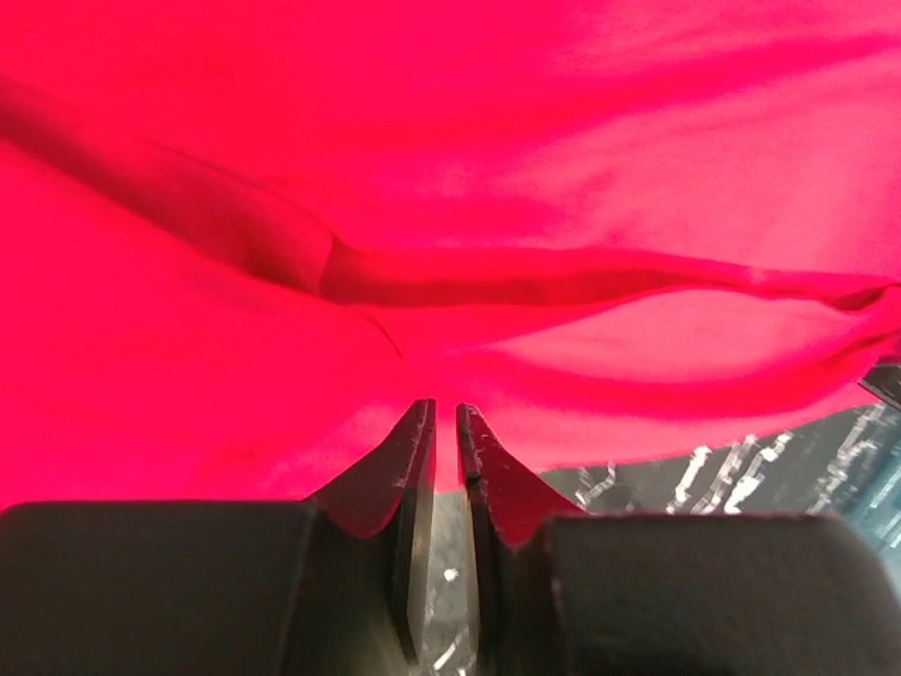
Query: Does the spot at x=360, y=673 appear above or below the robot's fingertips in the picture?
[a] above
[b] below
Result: b
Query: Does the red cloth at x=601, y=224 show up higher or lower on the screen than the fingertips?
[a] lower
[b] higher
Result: b
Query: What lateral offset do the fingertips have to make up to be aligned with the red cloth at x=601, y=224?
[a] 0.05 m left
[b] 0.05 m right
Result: b
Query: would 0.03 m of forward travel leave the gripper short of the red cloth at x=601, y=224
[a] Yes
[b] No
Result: a
